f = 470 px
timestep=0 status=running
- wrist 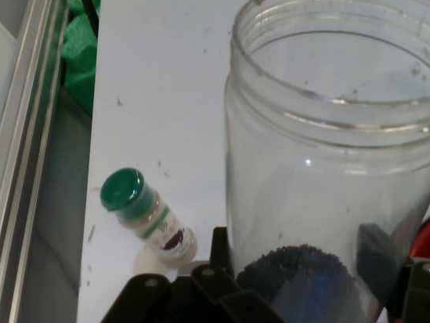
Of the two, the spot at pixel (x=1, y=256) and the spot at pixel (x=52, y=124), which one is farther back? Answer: spot at pixel (x=52, y=124)
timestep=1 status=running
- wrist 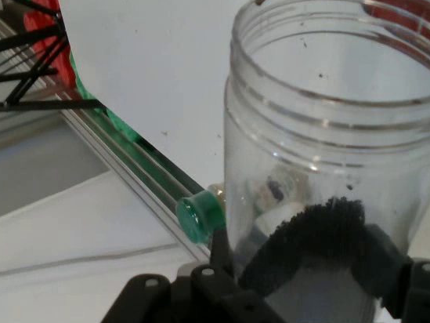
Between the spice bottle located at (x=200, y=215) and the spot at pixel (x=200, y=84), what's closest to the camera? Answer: spice bottle located at (x=200, y=215)
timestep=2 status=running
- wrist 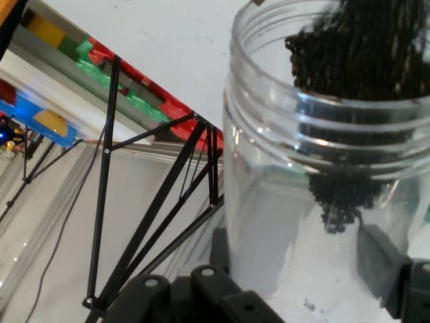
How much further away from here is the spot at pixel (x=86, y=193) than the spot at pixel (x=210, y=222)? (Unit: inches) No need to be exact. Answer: 59
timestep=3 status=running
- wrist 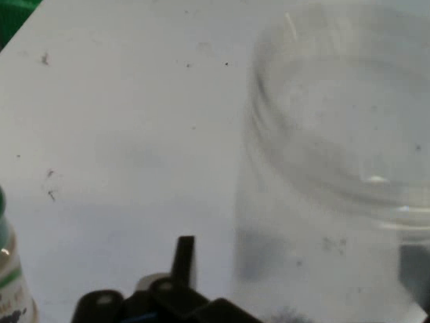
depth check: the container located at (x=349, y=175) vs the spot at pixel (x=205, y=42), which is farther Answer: spot at pixel (x=205, y=42)
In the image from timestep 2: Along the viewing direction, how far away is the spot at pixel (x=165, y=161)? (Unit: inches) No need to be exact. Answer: 73
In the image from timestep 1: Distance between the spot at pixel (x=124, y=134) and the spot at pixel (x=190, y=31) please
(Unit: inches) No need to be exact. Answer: 21
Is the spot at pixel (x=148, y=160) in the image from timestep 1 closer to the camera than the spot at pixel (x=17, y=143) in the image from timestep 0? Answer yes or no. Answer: no
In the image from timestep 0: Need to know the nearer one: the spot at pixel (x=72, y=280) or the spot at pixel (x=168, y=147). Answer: spot at pixel (x=168, y=147)
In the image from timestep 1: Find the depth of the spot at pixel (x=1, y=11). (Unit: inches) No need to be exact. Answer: 63
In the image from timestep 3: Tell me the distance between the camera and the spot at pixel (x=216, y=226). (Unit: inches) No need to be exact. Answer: 12
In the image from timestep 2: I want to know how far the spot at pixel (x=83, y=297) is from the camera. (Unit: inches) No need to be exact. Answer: 81
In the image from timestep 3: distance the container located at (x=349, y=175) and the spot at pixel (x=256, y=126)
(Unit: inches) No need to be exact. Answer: 3
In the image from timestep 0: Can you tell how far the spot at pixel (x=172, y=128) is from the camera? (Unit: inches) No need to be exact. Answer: 21
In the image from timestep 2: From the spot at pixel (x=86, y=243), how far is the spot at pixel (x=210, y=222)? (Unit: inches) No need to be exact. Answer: 51
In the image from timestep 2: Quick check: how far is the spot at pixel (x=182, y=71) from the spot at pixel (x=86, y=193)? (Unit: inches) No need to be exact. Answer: 86
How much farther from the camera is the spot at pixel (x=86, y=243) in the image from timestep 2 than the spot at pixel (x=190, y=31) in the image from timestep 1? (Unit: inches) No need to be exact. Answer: 74
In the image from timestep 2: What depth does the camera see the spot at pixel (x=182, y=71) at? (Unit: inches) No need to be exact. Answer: 26
